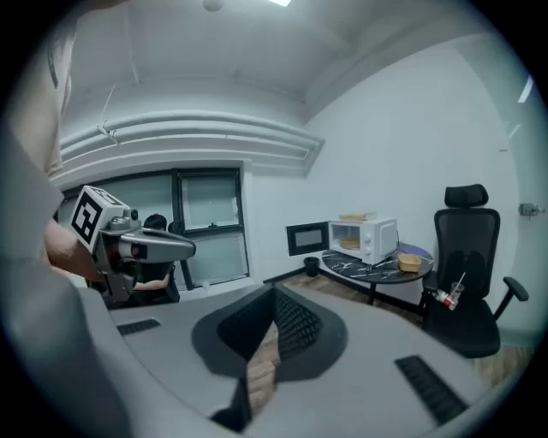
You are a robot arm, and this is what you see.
Compare the depth of the microwave @ [363, 240] and pixel [372, 180]. Which is farther? -> Of the microwave @ [363, 240] and pixel [372, 180], the one with the larger depth is pixel [372, 180].
Camera distance of pixel [220, 177]? -> Seen from the camera, pixel [220, 177] lies at a depth of 173.0 centimetres.
From where this photo was taken, how far away is pixel [307, 219]? -> The estimated depth of pixel [307, 219] from the camera is 204.3 centimetres.
Would pixel [268, 300] be farther from the viewpoint than pixel [366, 130]? Write 1 for yes and 0 for no. -> 0
From this vantage point, how far off is pixel [372, 282]? -> Pixel [372, 282] is at a depth of 49.3 centimetres.
